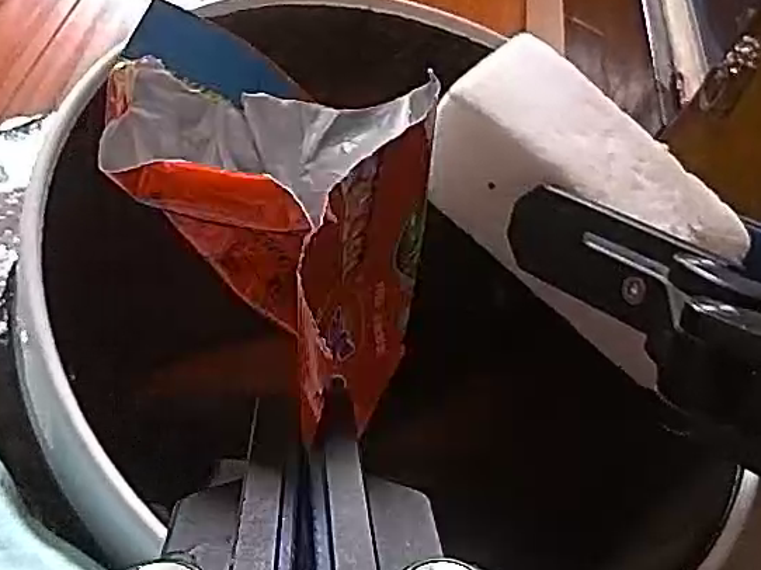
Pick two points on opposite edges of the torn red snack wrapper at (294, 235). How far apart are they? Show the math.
Actual size ≈ 4.5 cm
Edges: (122, 187), (415, 270)
Apparent size = √((415 − 122)² + (270 − 187)²) = 305 px
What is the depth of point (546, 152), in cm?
17.2
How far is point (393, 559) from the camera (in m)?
0.086
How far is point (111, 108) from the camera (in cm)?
13.1
